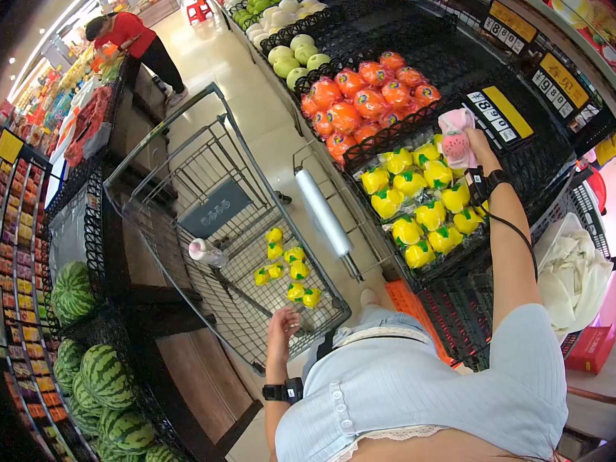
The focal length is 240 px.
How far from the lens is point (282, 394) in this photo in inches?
15.66

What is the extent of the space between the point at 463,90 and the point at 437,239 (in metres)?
0.45

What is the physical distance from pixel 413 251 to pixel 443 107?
15.71 inches

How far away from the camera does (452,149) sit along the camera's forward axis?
417mm

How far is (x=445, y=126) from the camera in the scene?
0.43 m

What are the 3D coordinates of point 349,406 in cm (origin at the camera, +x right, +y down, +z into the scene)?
(3.8, 18.6, 19.6)

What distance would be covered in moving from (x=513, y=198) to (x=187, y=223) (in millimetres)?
957

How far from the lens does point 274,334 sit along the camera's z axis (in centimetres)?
46.9

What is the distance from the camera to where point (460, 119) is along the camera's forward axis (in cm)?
40.3

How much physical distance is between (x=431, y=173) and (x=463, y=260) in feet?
0.75

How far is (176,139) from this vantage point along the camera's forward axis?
2.20 m

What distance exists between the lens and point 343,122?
1.718ft

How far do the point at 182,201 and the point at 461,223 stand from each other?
2.828 feet

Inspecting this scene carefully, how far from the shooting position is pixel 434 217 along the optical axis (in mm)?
482

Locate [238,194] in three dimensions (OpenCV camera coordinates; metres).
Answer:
(-0.269, -0.136, 0.871)

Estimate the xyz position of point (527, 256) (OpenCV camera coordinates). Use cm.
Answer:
(29.5, 3.6, 21.5)

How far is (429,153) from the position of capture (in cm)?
51.2
